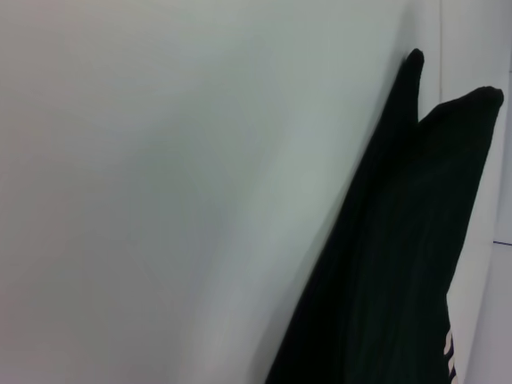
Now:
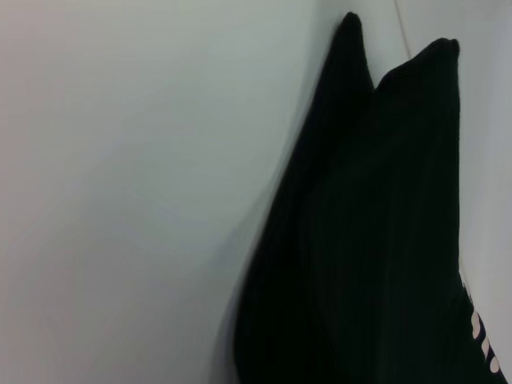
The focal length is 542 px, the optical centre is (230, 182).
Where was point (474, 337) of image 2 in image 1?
[445, 353]
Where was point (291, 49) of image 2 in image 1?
[377, 70]
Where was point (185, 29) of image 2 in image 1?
[328, 37]
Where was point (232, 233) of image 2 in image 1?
[321, 205]
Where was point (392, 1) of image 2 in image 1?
[438, 47]
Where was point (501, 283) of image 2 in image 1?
[460, 321]
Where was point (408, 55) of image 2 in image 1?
[439, 97]
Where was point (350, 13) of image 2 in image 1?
[416, 50]
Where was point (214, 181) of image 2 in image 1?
[320, 160]
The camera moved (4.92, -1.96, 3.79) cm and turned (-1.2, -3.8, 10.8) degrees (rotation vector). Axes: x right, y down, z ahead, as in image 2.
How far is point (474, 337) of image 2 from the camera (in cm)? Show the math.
In image 1: (445, 353)
Lens distortion: small
Without the rotation = (445, 353) rotated by (1.2, 3.8, -10.8) degrees = (515, 298)
Disparity in x = 515 - 474 = 41 px
Pixels from centre = 515 - 230 = 285 px
Depth = (focal length * move right - pixels from centre * move ahead) / disparity = (542 * 4.92 - 285 * 3.79) / 41 = (2666.64 - 1080.15) / 41 = 1586.49 / 41 = 38.7 cm
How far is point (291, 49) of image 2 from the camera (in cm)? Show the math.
In image 1: (377, 70)
Lens distortion: small
Without the rotation = (377, 70) rotated by (1.2, 3.8, -10.8) degrees = (392, 26)
Disparity in x = 392 - 291 = 101 px
Pixels from centre = 392 - 230 = 162 px
Depth = (focal length * move right - pixels from centre * move ahead) / disparity = (542 * 4.92 - 162 * 3.79) / 101 = (2666.64 - 613.98) / 101 = 2052.66 / 101 = 20.3 cm
